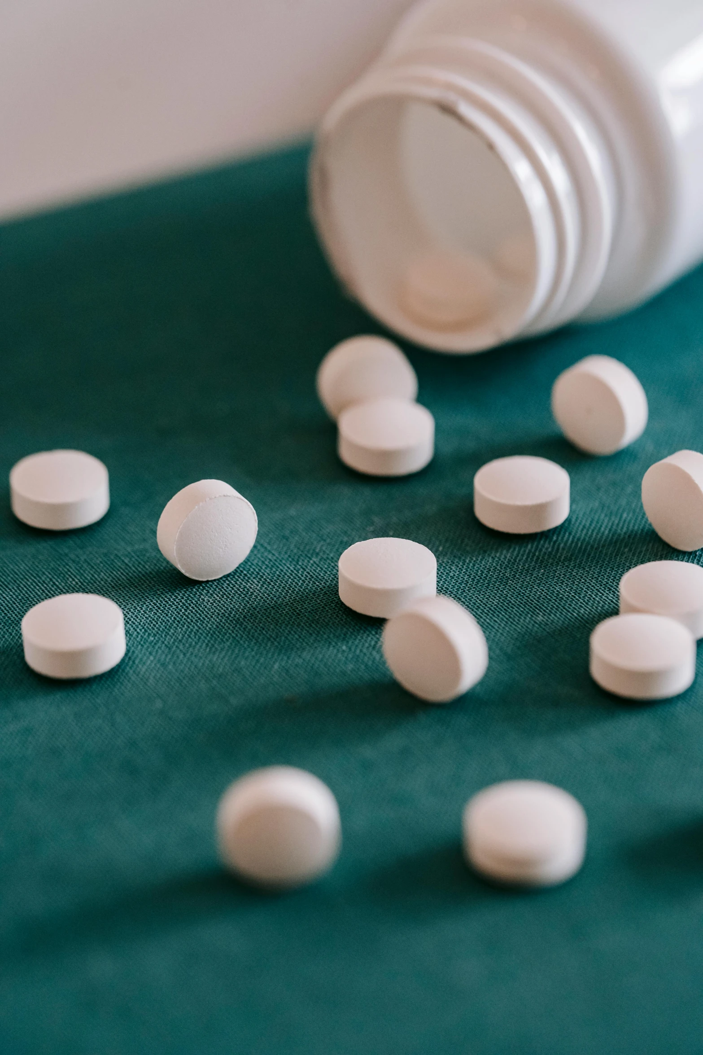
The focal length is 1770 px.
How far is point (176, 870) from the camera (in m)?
0.13
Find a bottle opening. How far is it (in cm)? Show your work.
Location: (434, 223)
Endpoints: (348, 109), (517, 332)
Size in pixels = sqrt((517 - 348)^2 + (332 - 109)^2) = 280 px
True size ≈ 3.2 cm
Distance = focal length * true size / size in pixels = 1770 * 3.2 / 280 = 20.2 cm
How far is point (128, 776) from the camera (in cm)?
13.9
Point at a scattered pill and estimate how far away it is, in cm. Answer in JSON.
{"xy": [525, 833], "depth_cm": 12.7}
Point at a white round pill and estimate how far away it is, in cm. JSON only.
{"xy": [278, 827], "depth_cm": 12.6}
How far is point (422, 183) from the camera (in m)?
0.21
